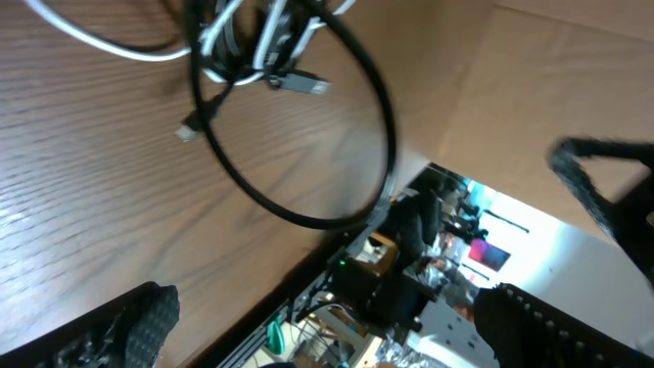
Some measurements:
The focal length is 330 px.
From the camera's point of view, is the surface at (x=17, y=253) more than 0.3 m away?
No.
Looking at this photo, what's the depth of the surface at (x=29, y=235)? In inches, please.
6.2 in.
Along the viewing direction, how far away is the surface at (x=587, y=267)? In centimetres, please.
276.6 cm.
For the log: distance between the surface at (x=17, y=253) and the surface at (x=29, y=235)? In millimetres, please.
9 mm.
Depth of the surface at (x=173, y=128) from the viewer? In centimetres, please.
19.5 cm.
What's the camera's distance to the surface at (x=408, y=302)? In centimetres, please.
44.5 cm.
